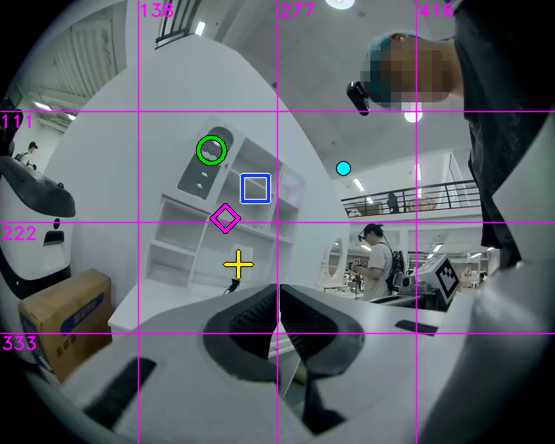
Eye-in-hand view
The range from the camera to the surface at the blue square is 97.5 centimetres.
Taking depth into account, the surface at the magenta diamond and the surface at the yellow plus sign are 29.7 centimetres apart.
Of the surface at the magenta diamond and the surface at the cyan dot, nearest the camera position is the surface at the magenta diamond.
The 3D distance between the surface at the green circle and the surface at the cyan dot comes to 546.6 centimetres.
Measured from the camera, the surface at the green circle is 70.9 centimetres away.
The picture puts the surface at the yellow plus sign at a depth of 62.8 centimetres.
